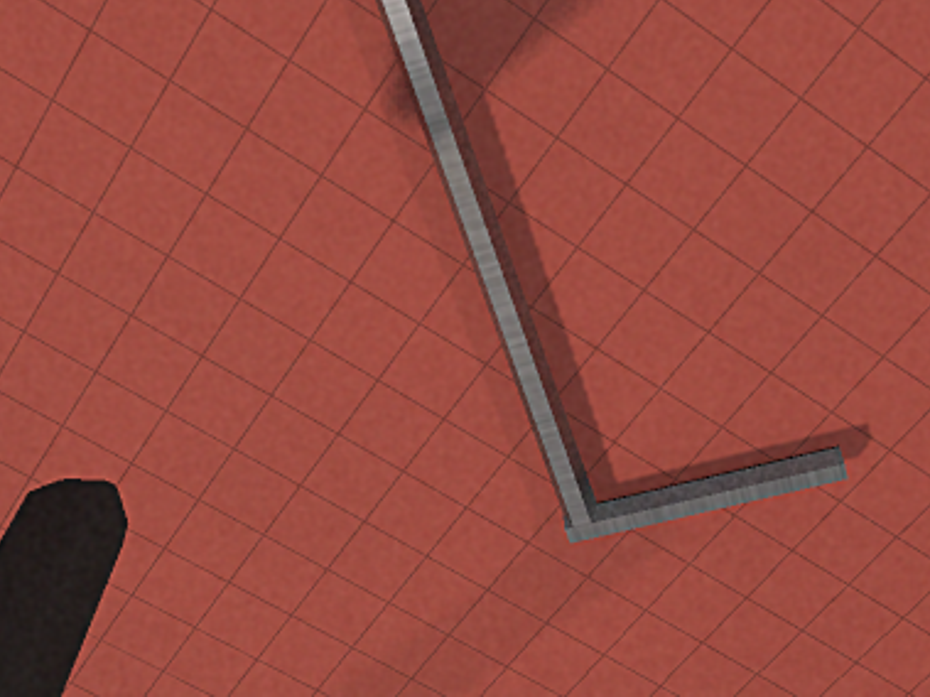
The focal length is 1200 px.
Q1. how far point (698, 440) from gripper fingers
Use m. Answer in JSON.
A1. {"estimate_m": 0.035}

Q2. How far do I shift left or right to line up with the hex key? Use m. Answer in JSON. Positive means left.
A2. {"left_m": 0.009}

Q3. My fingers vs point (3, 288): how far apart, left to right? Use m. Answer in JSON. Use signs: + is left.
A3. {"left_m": 0.059}

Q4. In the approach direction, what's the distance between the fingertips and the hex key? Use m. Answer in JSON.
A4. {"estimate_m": 0.028}

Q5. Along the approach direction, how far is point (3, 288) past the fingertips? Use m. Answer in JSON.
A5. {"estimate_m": 0.031}

